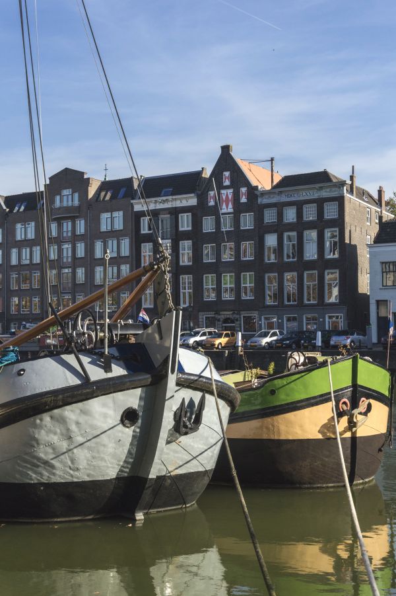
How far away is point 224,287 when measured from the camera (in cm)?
6159

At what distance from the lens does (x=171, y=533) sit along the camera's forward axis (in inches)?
432

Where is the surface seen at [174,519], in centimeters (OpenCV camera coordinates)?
(-34, 321, 1170)

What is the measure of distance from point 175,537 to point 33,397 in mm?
2692

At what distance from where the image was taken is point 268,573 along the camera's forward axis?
30.1 ft

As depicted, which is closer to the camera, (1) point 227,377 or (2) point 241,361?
(1) point 227,377

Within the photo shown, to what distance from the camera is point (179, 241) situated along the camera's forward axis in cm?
6347

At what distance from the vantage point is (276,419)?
14109 millimetres

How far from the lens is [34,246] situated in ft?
238

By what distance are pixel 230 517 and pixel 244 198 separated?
163 ft

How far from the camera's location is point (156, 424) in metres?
11.0

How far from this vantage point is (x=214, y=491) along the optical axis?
14.4 metres

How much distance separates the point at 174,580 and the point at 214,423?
3175 millimetres

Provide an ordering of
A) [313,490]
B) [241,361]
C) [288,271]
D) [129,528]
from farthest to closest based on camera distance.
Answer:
[288,271] > [241,361] > [313,490] > [129,528]

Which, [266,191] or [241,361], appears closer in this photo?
[241,361]

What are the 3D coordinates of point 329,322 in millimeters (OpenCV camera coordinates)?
(9371, 1761, 57312)

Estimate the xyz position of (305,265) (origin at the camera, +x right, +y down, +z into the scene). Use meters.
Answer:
(7.79, -2.31, 58.12)

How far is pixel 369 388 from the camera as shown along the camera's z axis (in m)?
14.5

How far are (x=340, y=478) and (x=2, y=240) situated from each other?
64.3 metres

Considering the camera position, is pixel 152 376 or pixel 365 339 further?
pixel 365 339

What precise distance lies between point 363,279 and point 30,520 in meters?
51.3

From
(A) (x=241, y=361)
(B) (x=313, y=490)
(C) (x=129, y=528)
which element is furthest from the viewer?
(A) (x=241, y=361)

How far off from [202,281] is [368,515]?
165 feet
